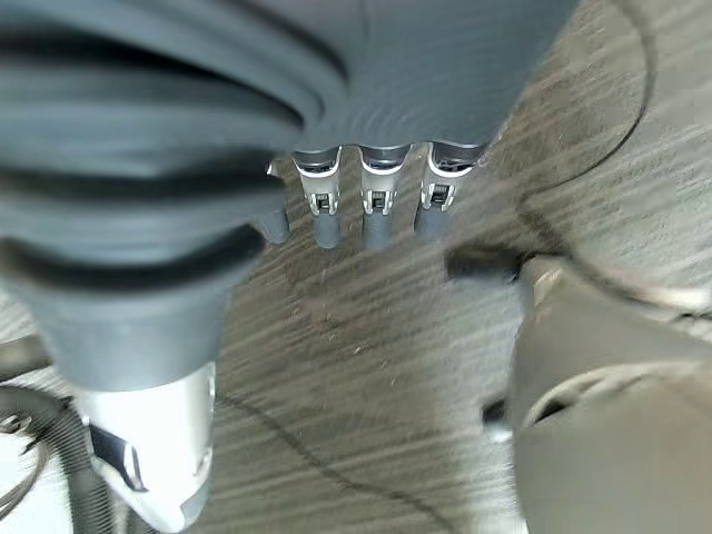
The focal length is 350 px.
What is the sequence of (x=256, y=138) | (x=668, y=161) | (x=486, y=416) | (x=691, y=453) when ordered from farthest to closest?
1. (x=486, y=416)
2. (x=668, y=161)
3. (x=691, y=453)
4. (x=256, y=138)

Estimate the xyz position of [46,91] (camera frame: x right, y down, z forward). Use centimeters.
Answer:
(-3.3, -2.2, 4.0)

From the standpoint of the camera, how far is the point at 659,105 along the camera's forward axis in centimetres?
46.9

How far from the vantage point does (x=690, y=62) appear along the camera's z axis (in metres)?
0.449

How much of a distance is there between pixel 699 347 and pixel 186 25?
28.6 centimetres

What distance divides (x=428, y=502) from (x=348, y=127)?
795 mm

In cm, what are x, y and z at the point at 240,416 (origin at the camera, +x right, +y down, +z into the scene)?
(-21.7, 29.5, 78.1)

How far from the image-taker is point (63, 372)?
0.195ft

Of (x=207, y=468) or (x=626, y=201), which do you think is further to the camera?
(x=626, y=201)

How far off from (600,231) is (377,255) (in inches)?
13.18

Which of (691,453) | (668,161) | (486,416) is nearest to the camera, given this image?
(691,453)

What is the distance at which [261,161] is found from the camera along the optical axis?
0.227 feet

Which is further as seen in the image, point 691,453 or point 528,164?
point 528,164

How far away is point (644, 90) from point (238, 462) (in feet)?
3.258

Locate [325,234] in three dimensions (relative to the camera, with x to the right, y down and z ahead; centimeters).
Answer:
(-0.8, -2.9, 20.4)

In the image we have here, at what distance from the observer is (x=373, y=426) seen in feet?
2.295

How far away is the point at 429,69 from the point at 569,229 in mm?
569

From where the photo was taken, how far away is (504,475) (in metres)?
0.650

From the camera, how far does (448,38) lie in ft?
0.211

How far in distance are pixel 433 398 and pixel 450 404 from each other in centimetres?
3.1

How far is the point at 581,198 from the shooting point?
1.706 ft

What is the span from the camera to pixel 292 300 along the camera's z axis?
2.241 feet

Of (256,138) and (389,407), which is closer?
(256,138)
